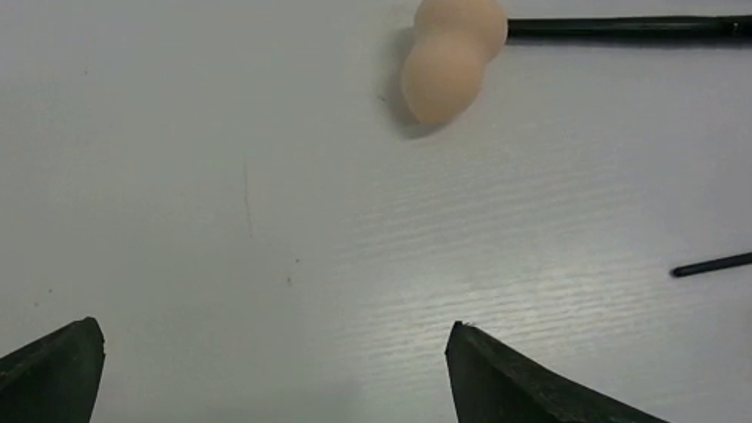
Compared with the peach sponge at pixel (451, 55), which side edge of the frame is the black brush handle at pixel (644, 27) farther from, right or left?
Left

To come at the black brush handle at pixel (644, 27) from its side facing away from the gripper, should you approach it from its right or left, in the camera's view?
Right

